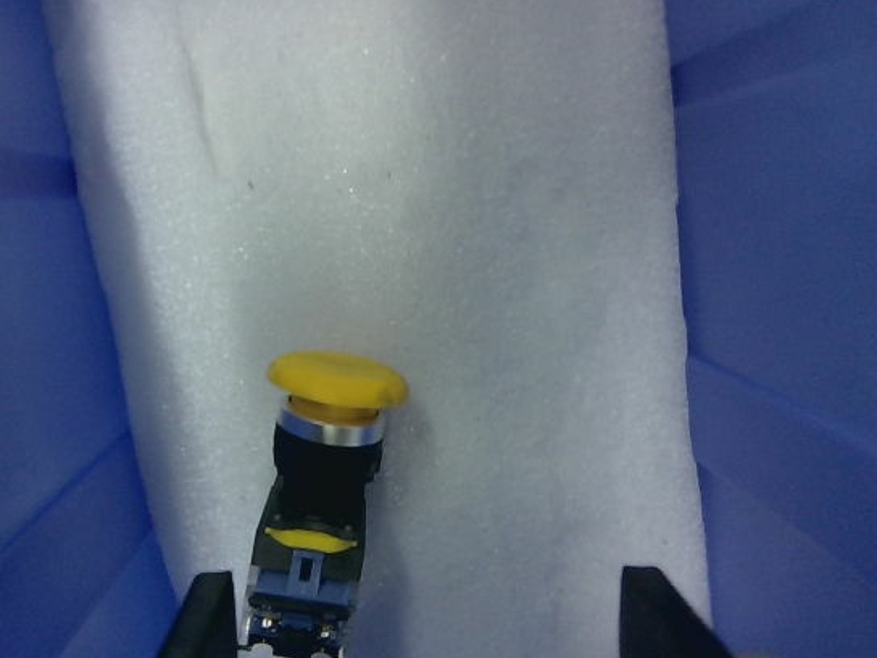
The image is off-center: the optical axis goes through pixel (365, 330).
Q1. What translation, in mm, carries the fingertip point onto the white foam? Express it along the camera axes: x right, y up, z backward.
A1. 24, 99, -54

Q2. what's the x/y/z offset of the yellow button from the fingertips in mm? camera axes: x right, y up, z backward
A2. -25, 13, -38

